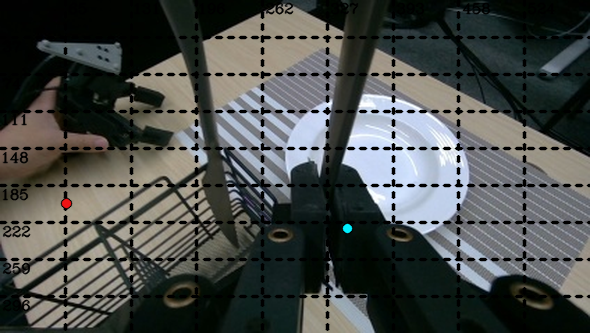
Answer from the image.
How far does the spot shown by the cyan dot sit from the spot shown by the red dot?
about 42.0 cm
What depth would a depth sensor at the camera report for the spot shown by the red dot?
about 37.2 cm
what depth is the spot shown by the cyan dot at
about 7.6 cm
